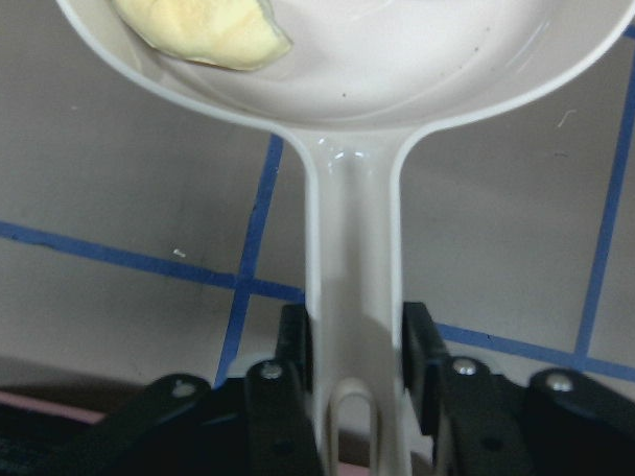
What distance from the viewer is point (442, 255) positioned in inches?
13.38

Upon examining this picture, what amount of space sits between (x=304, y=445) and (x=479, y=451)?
0.097ft

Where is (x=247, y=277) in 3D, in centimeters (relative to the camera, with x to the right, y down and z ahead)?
(-4.7, 2.6, 32.1)

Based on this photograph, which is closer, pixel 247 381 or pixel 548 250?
pixel 247 381

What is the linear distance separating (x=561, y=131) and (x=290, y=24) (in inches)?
10.27

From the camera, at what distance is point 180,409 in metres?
0.096

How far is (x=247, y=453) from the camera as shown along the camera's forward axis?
83 mm

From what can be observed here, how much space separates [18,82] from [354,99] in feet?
0.865

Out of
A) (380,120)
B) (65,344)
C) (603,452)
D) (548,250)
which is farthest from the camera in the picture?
(548,250)

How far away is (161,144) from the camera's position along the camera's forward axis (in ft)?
1.083

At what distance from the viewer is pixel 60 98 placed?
12.89 inches

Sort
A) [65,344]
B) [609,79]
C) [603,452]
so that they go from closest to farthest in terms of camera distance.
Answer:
[603,452] → [65,344] → [609,79]

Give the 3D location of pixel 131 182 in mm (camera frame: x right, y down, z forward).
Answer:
(-126, -38, 325)

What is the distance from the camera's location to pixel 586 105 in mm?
368

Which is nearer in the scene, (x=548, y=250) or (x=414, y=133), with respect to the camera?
(x=414, y=133)

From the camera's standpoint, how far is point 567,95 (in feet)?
1.206

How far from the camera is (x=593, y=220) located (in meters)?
0.356

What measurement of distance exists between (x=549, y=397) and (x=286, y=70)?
0.477 ft

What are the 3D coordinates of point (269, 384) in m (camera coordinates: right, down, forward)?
(-0.010, 0.031, 0.102)

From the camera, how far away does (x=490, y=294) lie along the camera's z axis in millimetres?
340

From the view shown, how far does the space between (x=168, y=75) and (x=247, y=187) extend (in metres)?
0.163

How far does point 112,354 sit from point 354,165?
0.235 m

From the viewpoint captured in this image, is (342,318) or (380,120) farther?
(380,120)
